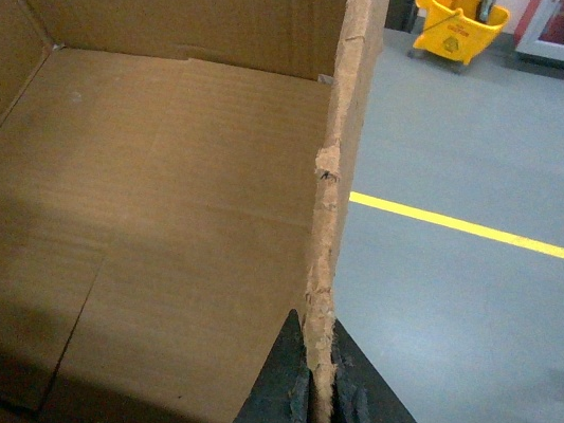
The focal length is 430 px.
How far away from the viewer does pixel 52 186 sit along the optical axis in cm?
31.7

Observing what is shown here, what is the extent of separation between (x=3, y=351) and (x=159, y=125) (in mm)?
193

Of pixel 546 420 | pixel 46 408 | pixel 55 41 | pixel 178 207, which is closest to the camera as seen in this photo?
pixel 46 408

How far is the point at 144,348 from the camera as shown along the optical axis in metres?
0.260

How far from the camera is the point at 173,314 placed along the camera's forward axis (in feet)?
0.883

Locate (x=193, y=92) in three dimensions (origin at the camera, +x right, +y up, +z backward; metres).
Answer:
(-0.074, 0.099, -0.353)

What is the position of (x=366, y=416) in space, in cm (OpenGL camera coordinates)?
(1.3, -3.2, -6.6)

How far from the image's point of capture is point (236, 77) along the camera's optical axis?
0.358 metres

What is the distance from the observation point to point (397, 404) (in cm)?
6.8

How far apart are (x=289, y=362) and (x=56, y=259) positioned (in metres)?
0.266

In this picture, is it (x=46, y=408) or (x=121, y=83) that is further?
(x=121, y=83)

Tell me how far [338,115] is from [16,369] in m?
0.262

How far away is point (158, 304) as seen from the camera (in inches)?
10.72

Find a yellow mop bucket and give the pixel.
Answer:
(459, 20)

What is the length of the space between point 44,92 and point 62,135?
0.053 m

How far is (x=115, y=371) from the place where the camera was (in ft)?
0.831

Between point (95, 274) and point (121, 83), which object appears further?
point (121, 83)

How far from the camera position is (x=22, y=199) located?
312mm
